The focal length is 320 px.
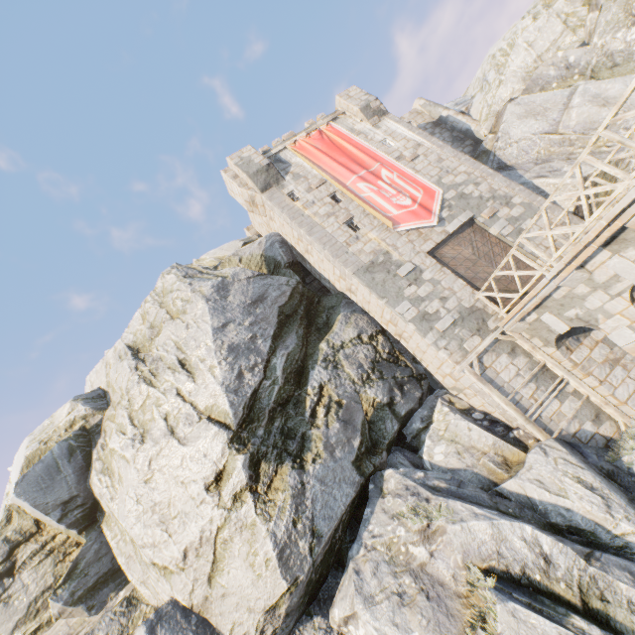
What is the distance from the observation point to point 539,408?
10219mm

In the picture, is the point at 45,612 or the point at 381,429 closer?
the point at 381,429

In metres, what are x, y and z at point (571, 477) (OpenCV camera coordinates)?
(6.55, 4.14, 8.20)

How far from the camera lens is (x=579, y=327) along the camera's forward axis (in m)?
10.7

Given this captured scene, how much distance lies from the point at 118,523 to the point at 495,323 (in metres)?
15.9

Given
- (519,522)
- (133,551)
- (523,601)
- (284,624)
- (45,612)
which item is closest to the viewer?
(523,601)

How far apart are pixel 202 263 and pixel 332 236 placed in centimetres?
952

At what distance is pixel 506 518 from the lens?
7.47 metres

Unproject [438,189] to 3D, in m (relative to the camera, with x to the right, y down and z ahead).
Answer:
(5.64, -6.01, 14.84)

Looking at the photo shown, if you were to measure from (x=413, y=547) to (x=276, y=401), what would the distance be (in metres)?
5.62

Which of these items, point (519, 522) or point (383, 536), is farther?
point (383, 536)

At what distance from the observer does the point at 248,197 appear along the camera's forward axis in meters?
16.2

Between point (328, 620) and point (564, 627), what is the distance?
5360 millimetres

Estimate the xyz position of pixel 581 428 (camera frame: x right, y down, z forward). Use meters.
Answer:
(8.22, 3.44, 9.88)

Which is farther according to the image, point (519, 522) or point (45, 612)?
point (45, 612)

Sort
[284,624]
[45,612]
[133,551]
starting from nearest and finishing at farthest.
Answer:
[284,624] < [133,551] < [45,612]

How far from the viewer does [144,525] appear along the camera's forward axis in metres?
10.1

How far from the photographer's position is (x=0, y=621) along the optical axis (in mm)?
12148

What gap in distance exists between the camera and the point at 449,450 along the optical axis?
10.4 metres

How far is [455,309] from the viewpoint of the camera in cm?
1204

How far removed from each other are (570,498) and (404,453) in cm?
466

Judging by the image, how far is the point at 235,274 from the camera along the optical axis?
14406 mm

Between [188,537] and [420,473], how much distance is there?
7.18 metres
